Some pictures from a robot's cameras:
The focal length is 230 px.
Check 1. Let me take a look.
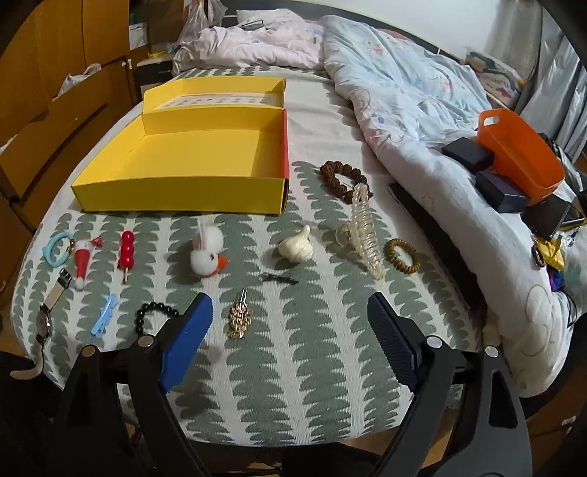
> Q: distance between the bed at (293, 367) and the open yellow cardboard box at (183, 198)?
Roughly 0.227 metres.
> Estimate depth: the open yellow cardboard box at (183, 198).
Roughly 0.257 metres.
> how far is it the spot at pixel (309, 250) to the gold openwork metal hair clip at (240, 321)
Roughly 0.102 metres.
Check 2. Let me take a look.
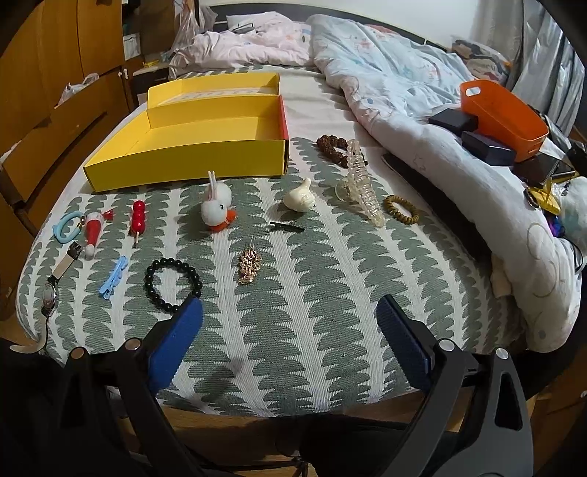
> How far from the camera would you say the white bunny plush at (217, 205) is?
Roughly 0.225 metres.
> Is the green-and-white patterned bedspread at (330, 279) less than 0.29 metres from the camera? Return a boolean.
True
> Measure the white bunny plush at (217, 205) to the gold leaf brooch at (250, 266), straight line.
Roughly 0.071 metres.
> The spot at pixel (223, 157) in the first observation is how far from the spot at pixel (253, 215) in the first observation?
Roughly 0.142 metres.
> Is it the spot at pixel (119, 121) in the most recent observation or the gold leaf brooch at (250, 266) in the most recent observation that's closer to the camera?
The gold leaf brooch at (250, 266) in the most recent observation.
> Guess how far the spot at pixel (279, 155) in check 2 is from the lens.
Roughly 0.277 metres.
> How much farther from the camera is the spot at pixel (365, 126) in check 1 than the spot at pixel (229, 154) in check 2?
0.184 metres.
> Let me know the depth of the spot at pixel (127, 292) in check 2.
Roughly 0.197 metres.
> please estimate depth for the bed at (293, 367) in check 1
Roughly 0.193 metres.
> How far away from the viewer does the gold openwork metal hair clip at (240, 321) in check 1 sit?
Roughly 0.213 metres.
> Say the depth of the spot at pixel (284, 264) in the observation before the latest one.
Roughly 0.255 metres.
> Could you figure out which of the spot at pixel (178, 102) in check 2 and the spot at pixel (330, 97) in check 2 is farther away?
The spot at pixel (330, 97) in check 2.
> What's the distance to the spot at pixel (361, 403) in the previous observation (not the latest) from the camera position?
Roughly 0.181 metres.
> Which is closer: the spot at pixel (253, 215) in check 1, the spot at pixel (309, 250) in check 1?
The spot at pixel (309, 250) in check 1.
